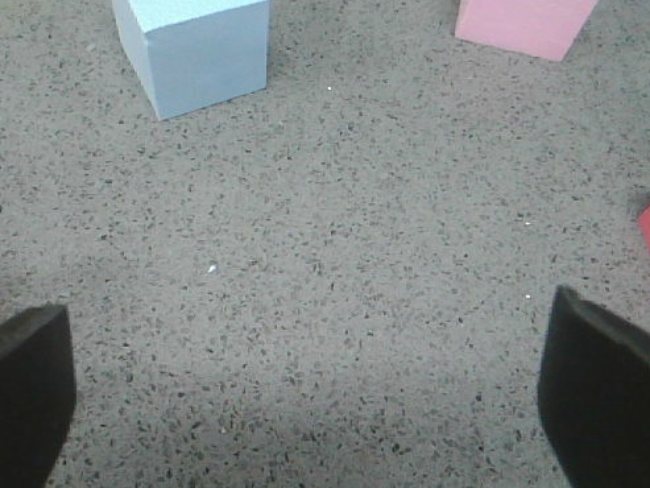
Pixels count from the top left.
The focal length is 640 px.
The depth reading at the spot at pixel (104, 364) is 10.3 inches.
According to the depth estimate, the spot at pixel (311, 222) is 11.9 inches from the camera.
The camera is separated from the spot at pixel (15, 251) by 10.9 inches.
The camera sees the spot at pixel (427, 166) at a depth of 12.8 inches.
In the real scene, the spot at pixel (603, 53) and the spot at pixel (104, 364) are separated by 12.5 inches, point to point.
